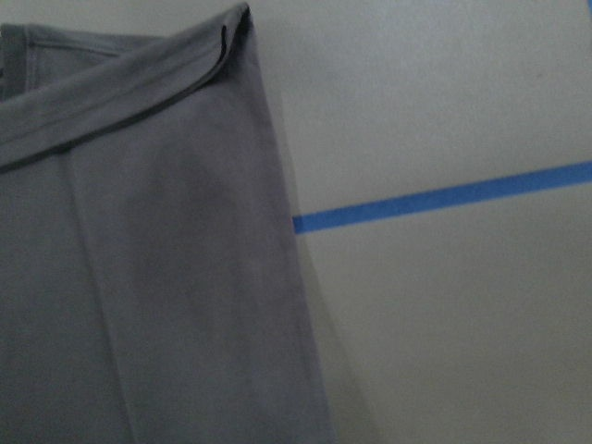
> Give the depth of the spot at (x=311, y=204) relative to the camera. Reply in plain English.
0.228 m or so.
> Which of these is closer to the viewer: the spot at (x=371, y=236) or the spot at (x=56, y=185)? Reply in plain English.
The spot at (x=371, y=236), by the look of it.
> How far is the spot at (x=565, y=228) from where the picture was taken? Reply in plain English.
Roughly 0.202 m from the viewpoint.
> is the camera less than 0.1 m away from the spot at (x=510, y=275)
nope
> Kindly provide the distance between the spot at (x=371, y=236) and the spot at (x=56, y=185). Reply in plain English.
They're about 0.192 m apart.
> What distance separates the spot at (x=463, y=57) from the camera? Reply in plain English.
Roughly 0.219 m from the viewpoint.
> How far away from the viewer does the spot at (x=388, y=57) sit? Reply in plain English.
Looks like 0.228 m.
